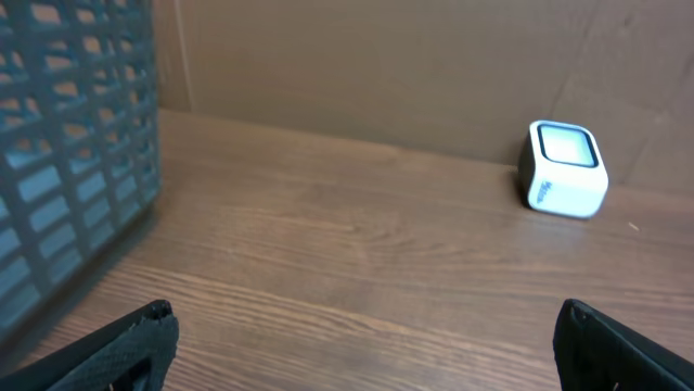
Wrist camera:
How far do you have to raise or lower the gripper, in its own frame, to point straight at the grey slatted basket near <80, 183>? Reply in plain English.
The gripper's vertical error to the grey slatted basket near <80, 183>, expressed in its own frame, is 2.8 centimetres down.

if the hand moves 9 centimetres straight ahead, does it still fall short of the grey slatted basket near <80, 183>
yes

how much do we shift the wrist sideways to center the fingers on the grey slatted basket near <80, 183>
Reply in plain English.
The side-to-side move that centers the gripper on the grey slatted basket near <80, 183> is 19.0 centimetres left.

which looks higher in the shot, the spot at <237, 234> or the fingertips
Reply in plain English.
In the shot, the spot at <237, 234> appears higher than the fingertips.

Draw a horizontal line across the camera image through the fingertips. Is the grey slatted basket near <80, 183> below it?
No.

